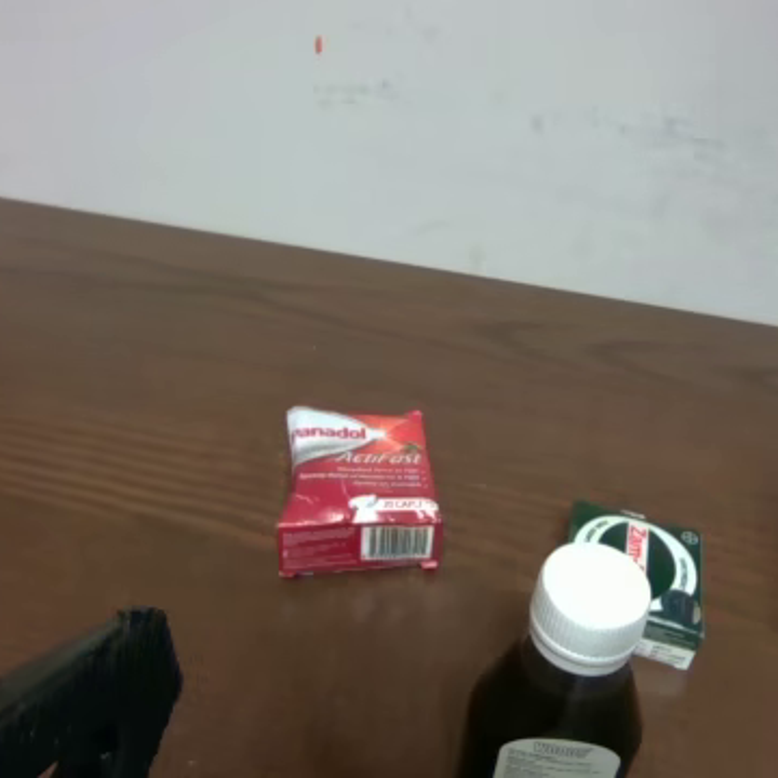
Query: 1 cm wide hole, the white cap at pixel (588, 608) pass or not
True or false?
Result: false
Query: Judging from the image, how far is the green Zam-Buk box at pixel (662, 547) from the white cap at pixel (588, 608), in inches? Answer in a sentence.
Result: distance from the green Zam-Buk box at pixel (662, 547) to the white cap at pixel (588, 608) is roughly 6.0 in
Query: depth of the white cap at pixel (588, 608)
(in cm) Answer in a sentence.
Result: The white cap at pixel (588, 608) lies at roughly 17.5 cm from the camera.
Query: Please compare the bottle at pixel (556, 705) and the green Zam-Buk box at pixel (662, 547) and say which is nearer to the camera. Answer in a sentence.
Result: Looking at the bottle at pixel (556, 705) and the green Zam-Buk box at pixel (662, 547), the camera sits closer to the bottle.
